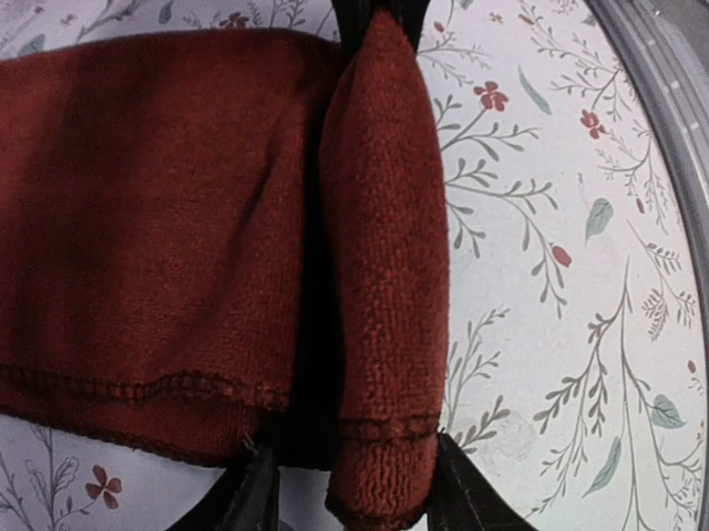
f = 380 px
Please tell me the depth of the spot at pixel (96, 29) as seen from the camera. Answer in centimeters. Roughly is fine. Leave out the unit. 14
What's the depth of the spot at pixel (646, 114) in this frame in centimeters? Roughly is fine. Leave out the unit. 18
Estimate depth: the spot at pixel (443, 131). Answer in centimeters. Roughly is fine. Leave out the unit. 14
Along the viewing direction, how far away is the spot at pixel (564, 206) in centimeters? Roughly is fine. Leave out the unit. 14
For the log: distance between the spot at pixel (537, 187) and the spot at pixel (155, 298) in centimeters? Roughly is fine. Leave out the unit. 15
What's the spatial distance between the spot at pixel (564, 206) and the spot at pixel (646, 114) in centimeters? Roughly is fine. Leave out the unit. 13
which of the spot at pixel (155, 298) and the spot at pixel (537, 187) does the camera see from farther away spot at pixel (537, 187)
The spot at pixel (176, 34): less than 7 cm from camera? No.
